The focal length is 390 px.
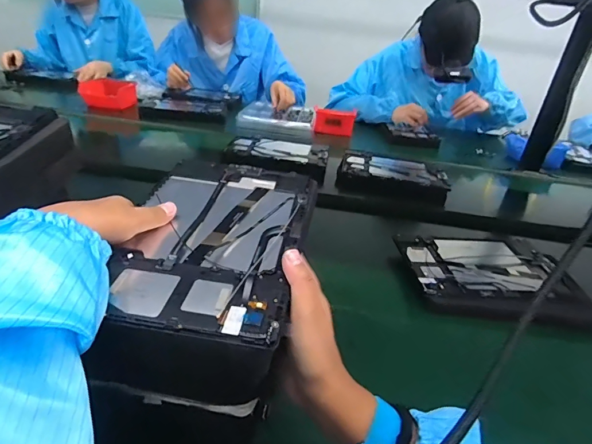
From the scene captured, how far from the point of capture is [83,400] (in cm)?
19.6

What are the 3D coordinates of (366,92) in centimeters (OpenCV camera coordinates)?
(23.7, -43.9, 130.9)

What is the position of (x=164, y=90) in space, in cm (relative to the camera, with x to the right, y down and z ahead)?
(-43.7, -43.9, 129.4)

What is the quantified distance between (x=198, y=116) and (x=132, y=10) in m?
0.712

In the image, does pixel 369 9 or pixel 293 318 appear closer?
pixel 293 318

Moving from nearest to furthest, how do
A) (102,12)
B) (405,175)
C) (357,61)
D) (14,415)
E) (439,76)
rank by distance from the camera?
(14,415)
(405,175)
(439,76)
(102,12)
(357,61)

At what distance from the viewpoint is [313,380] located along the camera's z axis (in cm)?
25.6

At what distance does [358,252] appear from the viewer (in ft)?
2.240

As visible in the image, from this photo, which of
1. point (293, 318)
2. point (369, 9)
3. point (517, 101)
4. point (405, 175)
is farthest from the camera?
point (369, 9)

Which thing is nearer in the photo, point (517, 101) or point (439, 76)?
point (439, 76)

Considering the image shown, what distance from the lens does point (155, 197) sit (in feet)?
1.195

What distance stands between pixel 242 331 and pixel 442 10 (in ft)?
3.887

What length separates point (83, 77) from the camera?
1.324 m

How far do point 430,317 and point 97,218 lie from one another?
396 millimetres

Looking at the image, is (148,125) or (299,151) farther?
(148,125)

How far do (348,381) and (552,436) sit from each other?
0.827 ft

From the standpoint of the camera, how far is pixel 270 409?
1.097ft

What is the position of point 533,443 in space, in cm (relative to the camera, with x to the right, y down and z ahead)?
(22.4, 20.9, 36.6)

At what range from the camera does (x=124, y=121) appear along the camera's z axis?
44.28 inches

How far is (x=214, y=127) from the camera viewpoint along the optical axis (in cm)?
112.0

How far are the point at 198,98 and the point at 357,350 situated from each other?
103.9cm

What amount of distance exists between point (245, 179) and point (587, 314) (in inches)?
19.18

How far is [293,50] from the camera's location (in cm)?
218.1
